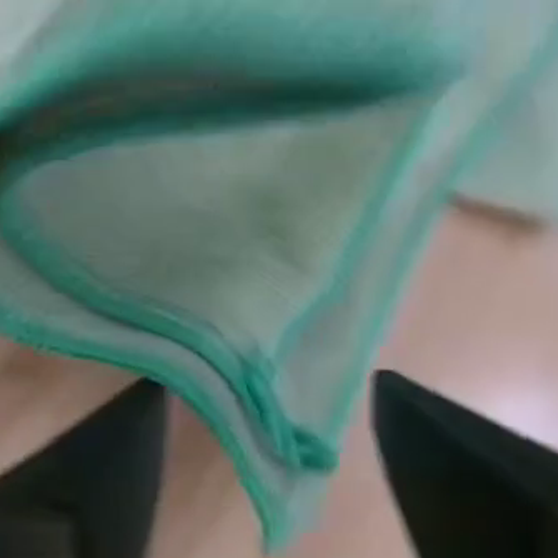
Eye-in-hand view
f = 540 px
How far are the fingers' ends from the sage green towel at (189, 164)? Approximately 8.8 cm.
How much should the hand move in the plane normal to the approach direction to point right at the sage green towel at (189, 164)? Left 2.1 cm, then up 3.9 cm.
